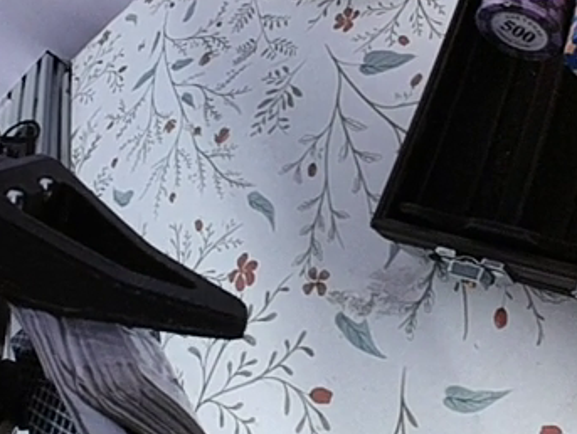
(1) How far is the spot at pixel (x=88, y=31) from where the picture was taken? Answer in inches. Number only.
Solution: 23.6
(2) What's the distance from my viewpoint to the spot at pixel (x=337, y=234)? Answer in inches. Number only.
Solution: 10.8
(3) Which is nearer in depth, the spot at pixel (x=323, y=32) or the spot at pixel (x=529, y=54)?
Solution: spot at pixel (x=529, y=54)
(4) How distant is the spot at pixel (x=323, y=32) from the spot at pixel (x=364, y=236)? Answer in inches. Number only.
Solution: 5.7
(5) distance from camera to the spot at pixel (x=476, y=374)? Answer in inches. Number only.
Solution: 8.2
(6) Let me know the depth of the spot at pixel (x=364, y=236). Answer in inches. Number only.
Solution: 10.4
